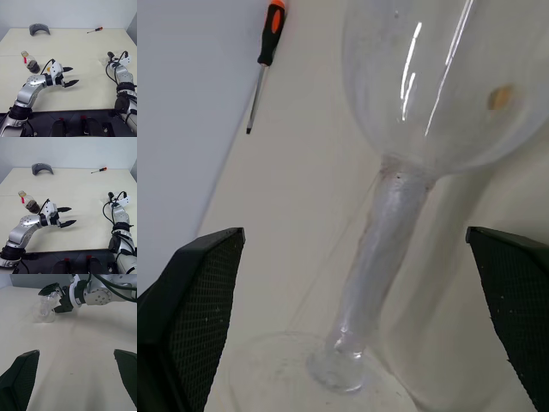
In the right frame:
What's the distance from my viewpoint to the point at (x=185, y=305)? 61 millimetres.
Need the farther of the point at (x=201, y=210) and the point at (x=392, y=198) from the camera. The point at (x=201, y=210).
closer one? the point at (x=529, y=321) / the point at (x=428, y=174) The point at (x=529, y=321).
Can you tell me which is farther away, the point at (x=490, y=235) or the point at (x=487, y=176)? The point at (x=487, y=176).
